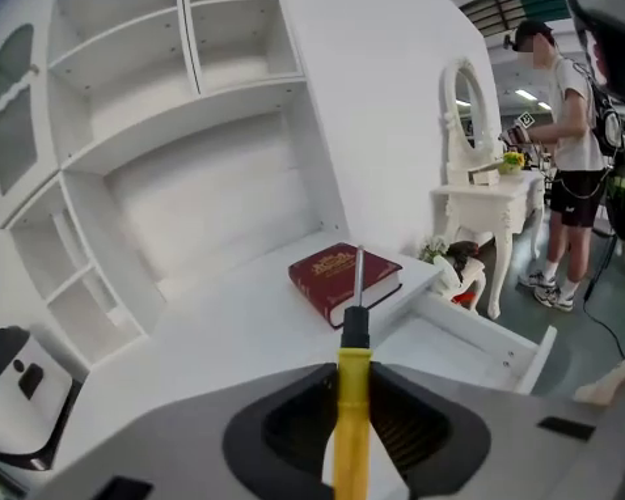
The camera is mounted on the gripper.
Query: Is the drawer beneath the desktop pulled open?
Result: Yes, it's open.
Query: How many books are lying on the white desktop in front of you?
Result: One book.
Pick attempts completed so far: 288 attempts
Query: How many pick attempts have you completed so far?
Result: 288 attempts
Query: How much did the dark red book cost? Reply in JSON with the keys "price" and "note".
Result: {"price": null, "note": "The photo can't show what the book cost."}
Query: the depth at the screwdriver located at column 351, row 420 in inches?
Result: 3.1
